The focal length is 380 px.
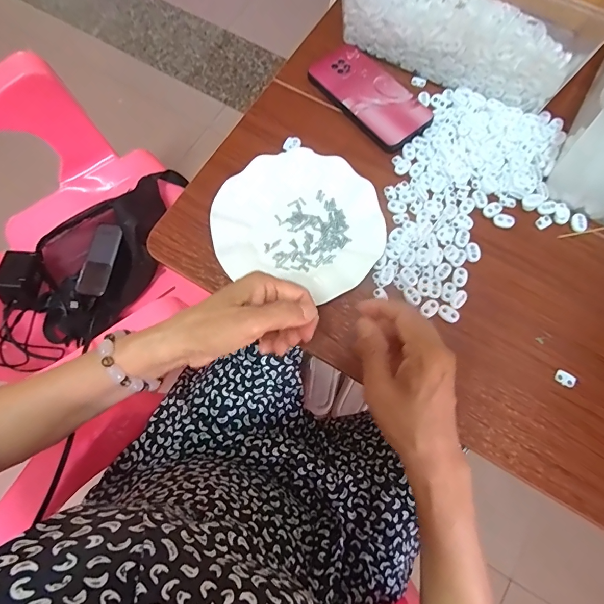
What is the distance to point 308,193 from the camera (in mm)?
455

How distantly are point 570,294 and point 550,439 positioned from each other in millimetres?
157

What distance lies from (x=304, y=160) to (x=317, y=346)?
0.224m

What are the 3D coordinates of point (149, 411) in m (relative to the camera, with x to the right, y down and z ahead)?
(-0.198, 0.142, 0.496)

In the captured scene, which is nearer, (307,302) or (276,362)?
(307,302)

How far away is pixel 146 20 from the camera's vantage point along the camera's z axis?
1.251m

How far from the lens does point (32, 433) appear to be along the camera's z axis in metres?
0.310

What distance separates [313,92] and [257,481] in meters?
0.502

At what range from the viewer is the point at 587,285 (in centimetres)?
41.9

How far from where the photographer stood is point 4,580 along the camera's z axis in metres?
0.191

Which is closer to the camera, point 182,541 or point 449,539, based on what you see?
point 182,541

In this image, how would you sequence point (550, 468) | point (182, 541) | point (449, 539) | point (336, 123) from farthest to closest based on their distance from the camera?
point (336, 123)
point (550, 468)
point (449, 539)
point (182, 541)

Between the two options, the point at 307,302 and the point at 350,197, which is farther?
the point at 350,197

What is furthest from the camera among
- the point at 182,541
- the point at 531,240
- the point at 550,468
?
the point at 531,240

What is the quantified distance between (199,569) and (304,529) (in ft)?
0.741

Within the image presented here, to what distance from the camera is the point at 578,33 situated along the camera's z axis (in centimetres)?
50.1

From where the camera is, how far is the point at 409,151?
473 mm

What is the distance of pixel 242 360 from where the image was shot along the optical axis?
0.498m

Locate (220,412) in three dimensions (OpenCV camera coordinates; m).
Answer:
(-0.105, 0.142, 0.493)

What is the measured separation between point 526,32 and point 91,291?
734mm

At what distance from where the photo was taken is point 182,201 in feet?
1.532

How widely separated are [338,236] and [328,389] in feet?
1.707

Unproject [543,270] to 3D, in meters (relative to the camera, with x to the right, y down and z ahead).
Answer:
(0.270, -0.036, 0.428)
